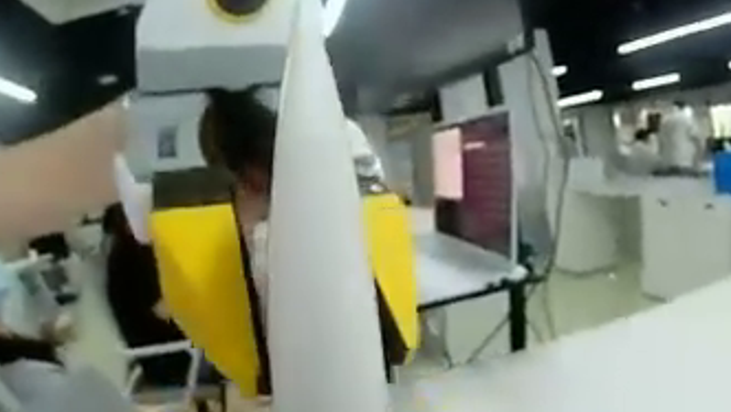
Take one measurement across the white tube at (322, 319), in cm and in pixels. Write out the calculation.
Real size ≈ 2.0 cm
Opposite edges: (266, 323), (376, 317)
Apparent size = √((376 − 266)² + (323 − 317)²) = 110 px
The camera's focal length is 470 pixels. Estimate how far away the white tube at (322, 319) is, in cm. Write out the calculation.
Depth = focal length × real size ÷ apparent size = 470 × 2.0 ÷ 110 = 8.5 cm
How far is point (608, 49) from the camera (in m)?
4.55
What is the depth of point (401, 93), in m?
0.84
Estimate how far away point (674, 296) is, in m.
2.29
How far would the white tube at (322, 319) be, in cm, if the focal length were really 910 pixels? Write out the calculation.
Depth = focal length × real size ÷ apparent size = 910 × 2.0 ÷ 110 = 16.5 cm
